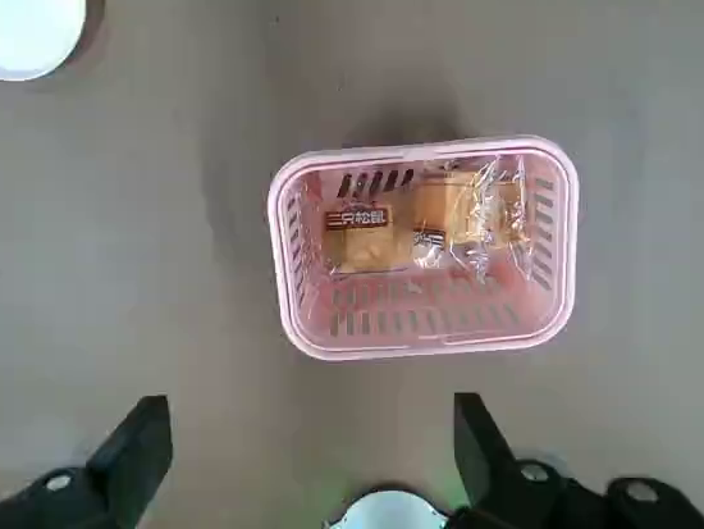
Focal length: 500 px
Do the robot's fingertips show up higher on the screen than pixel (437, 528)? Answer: yes
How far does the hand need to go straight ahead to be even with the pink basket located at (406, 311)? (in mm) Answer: 378 mm
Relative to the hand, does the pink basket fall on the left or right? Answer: right
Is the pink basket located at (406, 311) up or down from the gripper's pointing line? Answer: down
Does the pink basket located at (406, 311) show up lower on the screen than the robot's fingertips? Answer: no
